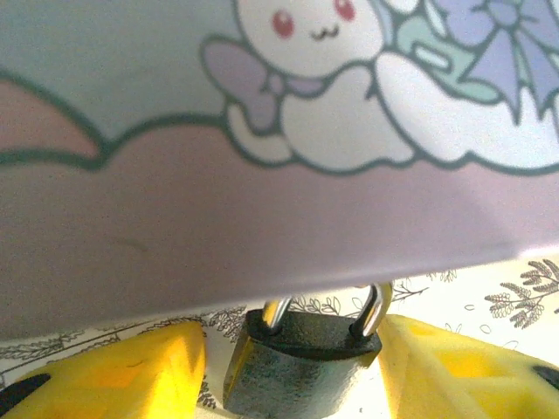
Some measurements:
depth from camera for the spot at <141, 379>
(in cm) Number only.
6.3
distance from camera to the spot at <69, 334>? (in cm) Number only.
8.4
Camera-to-spot at <500, 333> range? (in cm) Number only.
13.5
